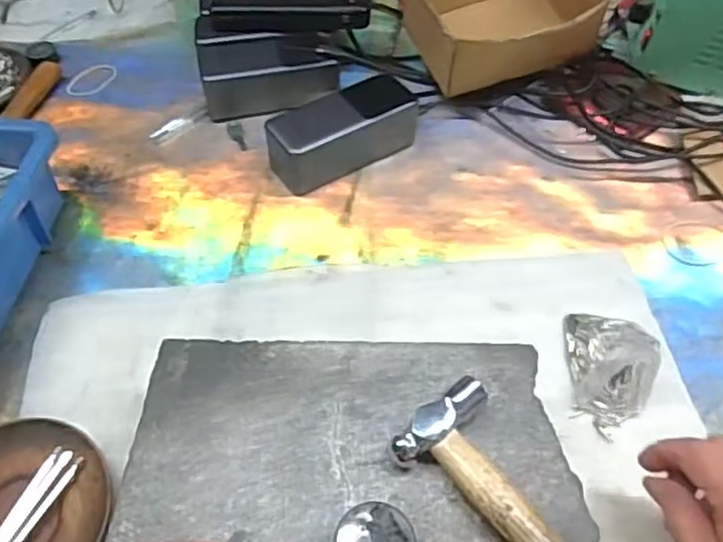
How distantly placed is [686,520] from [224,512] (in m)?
0.230

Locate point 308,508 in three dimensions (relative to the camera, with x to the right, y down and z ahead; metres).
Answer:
(-0.028, 0.122, 0.348)

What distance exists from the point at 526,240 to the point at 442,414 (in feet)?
0.719

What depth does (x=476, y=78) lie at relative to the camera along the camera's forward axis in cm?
58.9

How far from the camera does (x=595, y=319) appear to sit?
471 mm

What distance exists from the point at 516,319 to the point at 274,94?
0.313 meters

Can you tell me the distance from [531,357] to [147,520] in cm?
23.2

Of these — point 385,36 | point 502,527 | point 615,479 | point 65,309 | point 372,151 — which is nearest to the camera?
point 502,527

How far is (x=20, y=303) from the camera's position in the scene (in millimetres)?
486

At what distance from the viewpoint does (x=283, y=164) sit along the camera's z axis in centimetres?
54.3

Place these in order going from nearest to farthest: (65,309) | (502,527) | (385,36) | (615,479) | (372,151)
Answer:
1. (502,527)
2. (615,479)
3. (65,309)
4. (372,151)
5. (385,36)

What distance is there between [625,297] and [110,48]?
561 mm

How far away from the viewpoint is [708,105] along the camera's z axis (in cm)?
59.7

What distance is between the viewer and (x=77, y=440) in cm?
41.8

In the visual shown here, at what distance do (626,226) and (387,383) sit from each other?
26.4cm

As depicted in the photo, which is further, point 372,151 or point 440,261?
point 372,151

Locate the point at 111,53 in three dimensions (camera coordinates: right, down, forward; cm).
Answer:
(-26.5, -23.1, 68.3)

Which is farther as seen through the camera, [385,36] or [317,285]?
[385,36]

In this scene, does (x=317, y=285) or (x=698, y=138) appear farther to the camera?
(x=698, y=138)

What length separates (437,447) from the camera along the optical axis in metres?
0.353

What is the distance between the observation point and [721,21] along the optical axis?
1.879ft

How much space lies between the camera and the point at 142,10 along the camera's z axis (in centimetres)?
74.7

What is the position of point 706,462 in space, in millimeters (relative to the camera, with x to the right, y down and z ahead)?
(167, 92, 333)
